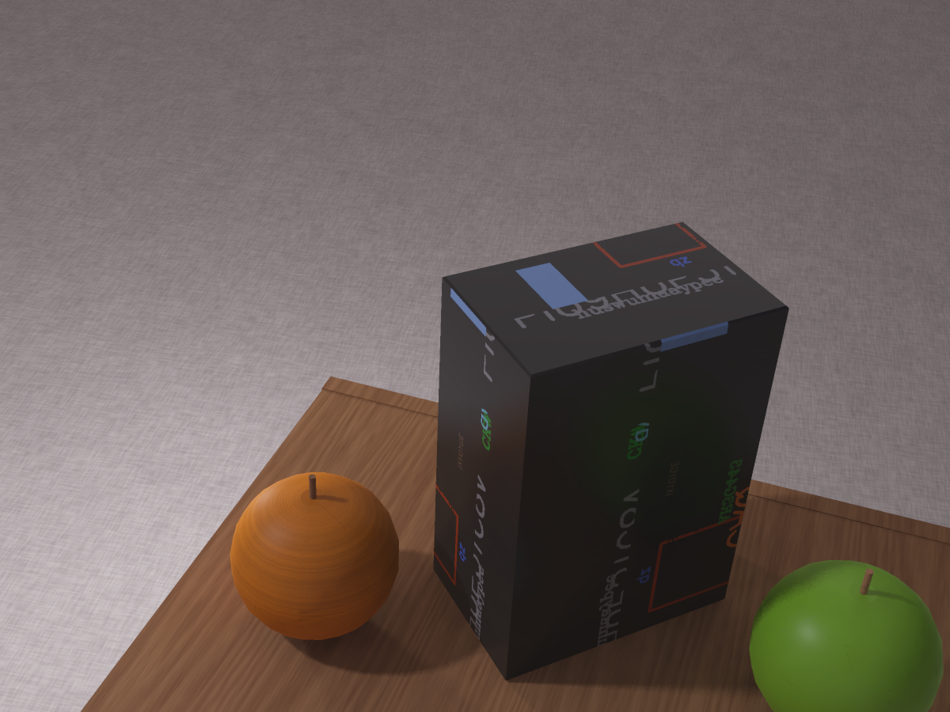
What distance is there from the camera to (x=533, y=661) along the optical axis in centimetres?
47.5

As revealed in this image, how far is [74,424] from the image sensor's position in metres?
1.385

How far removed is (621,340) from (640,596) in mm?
124

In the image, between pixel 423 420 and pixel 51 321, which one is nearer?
pixel 423 420

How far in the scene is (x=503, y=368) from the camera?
1.337ft

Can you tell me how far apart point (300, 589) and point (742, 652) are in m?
0.174

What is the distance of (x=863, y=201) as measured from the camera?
6.185ft

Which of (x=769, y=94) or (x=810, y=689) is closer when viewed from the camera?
(x=810, y=689)

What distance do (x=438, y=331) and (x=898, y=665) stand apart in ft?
3.815

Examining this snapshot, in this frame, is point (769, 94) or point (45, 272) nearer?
point (45, 272)

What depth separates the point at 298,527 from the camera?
456mm

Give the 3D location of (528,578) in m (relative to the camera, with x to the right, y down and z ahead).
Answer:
(0.019, 0.079, 0.446)

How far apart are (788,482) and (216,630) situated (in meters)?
0.970

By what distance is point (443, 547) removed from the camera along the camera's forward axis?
501 mm

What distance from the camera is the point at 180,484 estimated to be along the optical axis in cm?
131.2

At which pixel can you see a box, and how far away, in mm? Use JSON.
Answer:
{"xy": [597, 438], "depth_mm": 421}

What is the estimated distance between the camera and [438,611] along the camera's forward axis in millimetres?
501

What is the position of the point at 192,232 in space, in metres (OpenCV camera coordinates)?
(-0.387, -0.170, 1.732)
